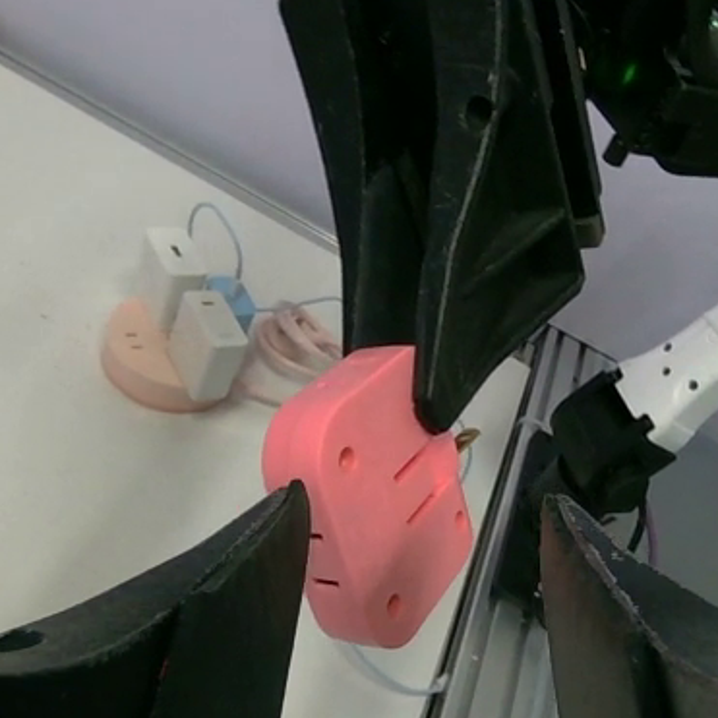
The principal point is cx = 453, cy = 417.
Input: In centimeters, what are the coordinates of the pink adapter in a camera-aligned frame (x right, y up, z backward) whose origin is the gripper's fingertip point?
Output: (-0.9, -0.6, -3.0)
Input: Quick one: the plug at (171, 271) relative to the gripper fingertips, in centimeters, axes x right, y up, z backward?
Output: (-19.2, 12.0, -38.0)
